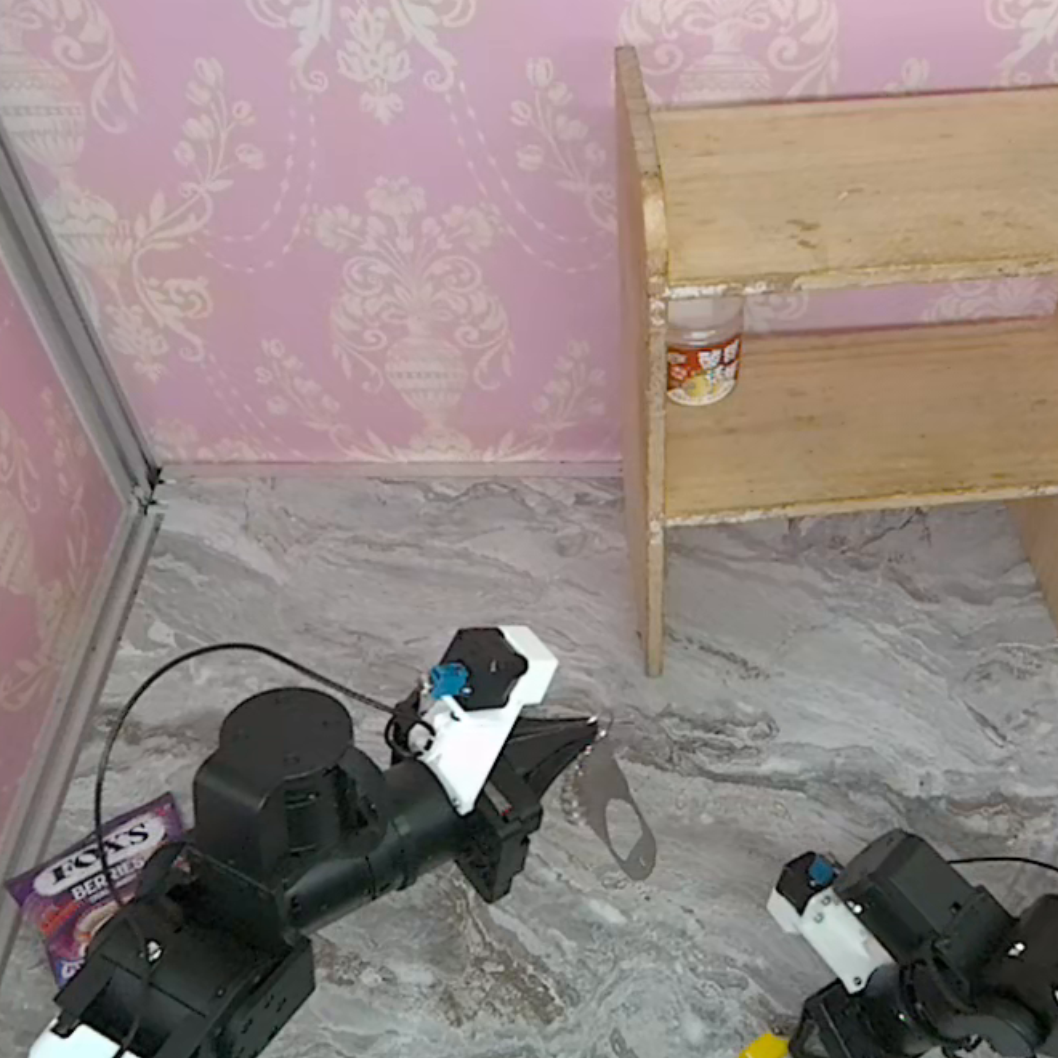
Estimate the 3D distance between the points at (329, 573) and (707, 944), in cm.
51.8
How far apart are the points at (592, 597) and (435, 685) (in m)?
0.585
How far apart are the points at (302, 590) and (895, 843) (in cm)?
66.2
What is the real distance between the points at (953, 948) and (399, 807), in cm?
32.5
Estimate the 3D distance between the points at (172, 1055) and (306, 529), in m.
0.770
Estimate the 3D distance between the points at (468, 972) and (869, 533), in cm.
57.7
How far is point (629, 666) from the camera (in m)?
1.077
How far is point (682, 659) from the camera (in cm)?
108.5
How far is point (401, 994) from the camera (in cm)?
88.5
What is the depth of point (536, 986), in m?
0.890
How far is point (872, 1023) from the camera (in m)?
0.758
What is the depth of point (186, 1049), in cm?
48.0
